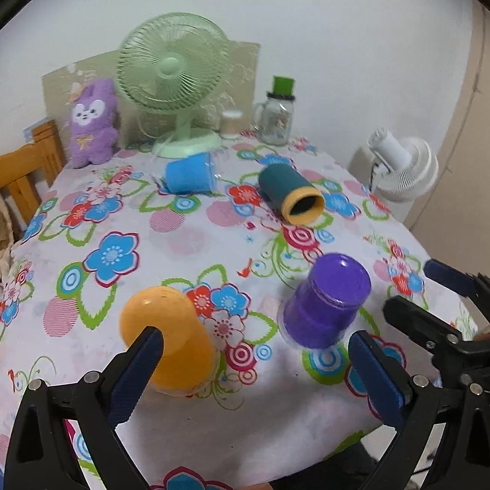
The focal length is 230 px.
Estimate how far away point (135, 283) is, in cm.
24.2
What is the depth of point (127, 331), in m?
0.135
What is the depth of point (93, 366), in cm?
17.2
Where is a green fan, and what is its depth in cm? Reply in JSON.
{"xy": [172, 75], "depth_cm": 28.4}
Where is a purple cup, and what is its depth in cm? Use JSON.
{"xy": [327, 302], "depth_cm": 16.5}
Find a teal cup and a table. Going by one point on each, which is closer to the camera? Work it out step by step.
Teal cup: at (291, 193), depth ~ 29.9 cm
Table: at (184, 422), depth ~ 15.7 cm
Compare the depths: 15.7 < 29.9
Closer to the camera: table
